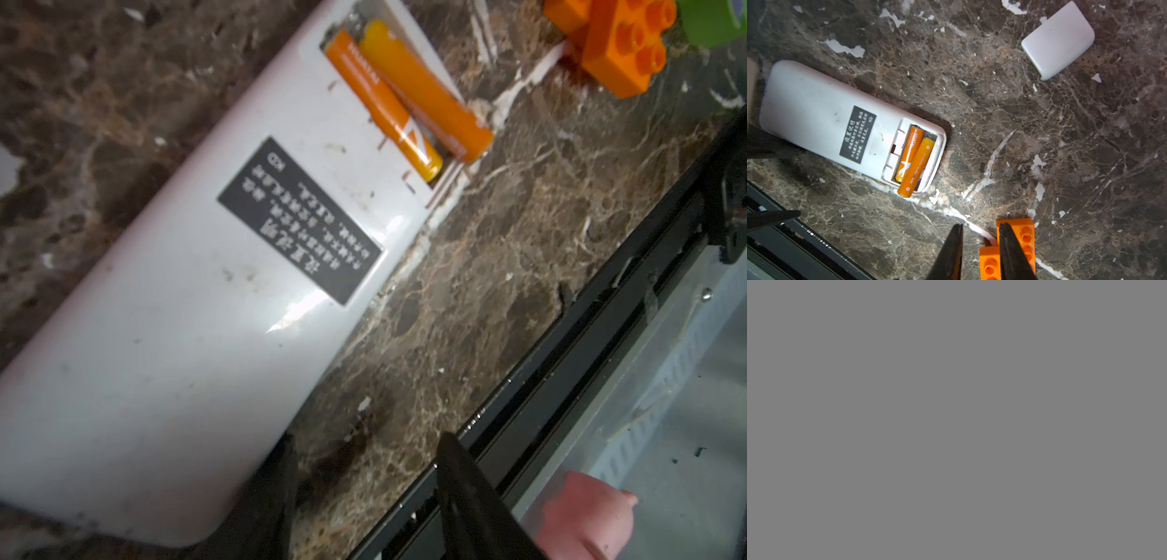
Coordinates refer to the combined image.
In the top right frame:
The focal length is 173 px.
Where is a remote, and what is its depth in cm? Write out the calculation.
Position in the image: (815, 113)
Edge pixels: (835, 162), (866, 93)
Span in the image = sqrt((866 - 835)^2 + (162 - 93)^2) = 76 px
Physical span ≈ 5.4 cm
Depth = focal length * physical span / span in the image = 173 * 5.4 / 76 = 12.3 cm
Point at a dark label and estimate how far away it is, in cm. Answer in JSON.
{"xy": [858, 135], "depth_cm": 12.7}
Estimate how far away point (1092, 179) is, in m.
0.151
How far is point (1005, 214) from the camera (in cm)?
15.4
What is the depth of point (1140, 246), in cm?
15.9
